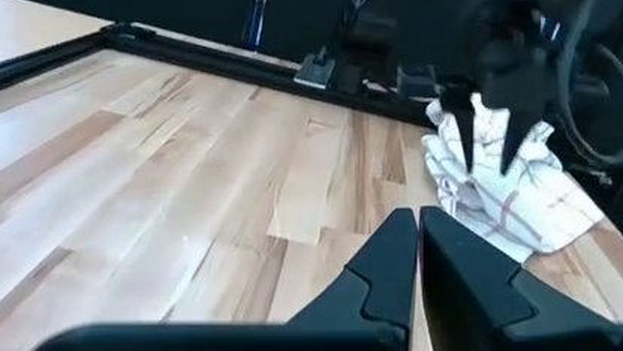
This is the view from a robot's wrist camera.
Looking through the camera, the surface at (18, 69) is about 62.2 cm away.
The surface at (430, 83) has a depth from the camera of 44.6 cm.
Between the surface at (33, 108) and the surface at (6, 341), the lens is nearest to the surface at (6, 341).
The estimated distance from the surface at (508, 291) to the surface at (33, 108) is 59.5 cm.
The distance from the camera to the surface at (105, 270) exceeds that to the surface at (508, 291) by 29.2 cm.
